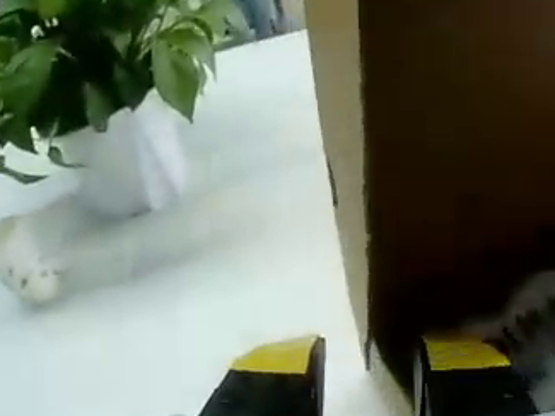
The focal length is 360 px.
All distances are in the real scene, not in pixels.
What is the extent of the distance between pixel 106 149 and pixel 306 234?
0.222 m

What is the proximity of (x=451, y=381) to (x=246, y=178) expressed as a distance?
358 mm

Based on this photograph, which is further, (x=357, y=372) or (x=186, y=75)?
(x=186, y=75)

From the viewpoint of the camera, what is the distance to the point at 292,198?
0.371 m

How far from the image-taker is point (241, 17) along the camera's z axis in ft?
1.340

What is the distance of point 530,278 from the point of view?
6.54 inches

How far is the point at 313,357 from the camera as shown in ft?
0.315

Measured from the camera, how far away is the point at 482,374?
0.248ft

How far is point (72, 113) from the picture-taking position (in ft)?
0.932

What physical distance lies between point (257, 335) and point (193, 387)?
0.065 m

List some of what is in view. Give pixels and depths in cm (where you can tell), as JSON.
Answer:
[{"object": "potted plant", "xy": [89, 91], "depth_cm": 28.1}, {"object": "shoe box", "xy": [516, 57]}]

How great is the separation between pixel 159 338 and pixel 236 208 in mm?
158

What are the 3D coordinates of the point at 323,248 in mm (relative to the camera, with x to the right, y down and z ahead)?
(39, 35, 312)

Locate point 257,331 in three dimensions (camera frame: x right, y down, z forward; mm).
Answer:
(-18, 93, 265)

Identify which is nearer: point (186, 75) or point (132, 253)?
point (186, 75)

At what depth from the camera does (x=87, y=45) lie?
0.262 m

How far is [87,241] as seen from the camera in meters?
0.397

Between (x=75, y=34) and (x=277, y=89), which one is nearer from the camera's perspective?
(x=75, y=34)
